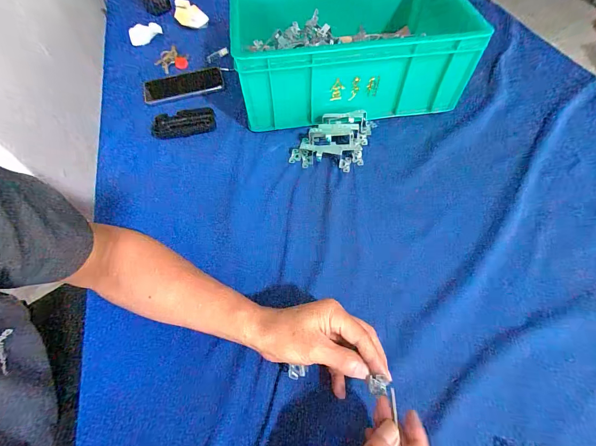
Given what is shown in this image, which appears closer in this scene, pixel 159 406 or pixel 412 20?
pixel 159 406

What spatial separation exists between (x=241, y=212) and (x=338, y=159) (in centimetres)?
19.9

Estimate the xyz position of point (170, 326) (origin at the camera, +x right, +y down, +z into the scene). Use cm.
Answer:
(-16.0, 12.9, 37.6)

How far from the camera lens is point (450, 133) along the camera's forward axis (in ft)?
1.787

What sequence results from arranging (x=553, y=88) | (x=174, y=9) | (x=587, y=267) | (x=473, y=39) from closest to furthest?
(x=587, y=267), (x=473, y=39), (x=553, y=88), (x=174, y=9)

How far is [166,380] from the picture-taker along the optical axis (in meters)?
0.364

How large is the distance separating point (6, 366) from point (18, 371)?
0.017 m

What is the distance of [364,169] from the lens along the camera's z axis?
0.518 meters

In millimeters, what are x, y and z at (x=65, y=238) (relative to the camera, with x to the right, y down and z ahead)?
(-227, 15, 295)

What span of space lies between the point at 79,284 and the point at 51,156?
0.269m

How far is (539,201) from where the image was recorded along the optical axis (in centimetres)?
47.8

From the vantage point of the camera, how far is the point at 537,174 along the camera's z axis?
1.659 feet

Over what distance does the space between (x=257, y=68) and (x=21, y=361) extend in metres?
0.448

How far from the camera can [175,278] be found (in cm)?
34.9

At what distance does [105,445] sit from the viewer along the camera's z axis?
12.89 inches

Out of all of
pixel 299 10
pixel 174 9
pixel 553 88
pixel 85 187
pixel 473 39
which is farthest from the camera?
pixel 174 9

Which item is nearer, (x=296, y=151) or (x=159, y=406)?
(x=159, y=406)

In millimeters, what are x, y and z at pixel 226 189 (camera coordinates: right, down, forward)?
(-135, -63, 565)

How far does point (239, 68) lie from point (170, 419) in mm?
478

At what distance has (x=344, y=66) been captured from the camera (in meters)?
0.478

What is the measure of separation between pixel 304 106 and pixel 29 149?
447 millimetres

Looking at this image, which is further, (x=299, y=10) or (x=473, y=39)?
(x=299, y=10)

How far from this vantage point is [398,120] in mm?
567
